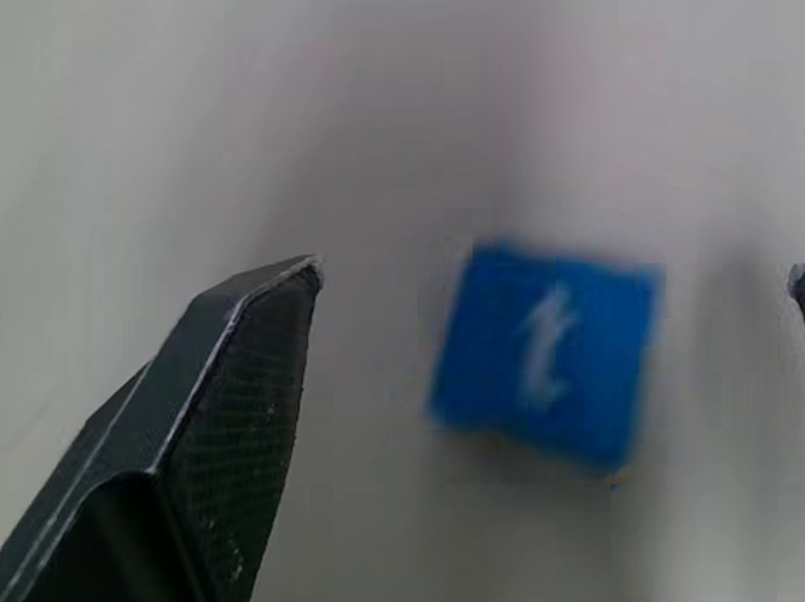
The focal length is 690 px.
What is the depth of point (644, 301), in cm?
11.1
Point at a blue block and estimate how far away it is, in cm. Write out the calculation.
Position in the image: (539, 365)
Edges: (448, 335), (641, 371)
Span in the image = √((641 − 448)² + (371 − 335)²) = 196 px
True span ≈ 3.1 cm
Distance = focal length × true span / span in the image = 690 × 3.1 / 196 = 10.9 cm
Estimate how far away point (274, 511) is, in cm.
7.8
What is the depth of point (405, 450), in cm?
10.5
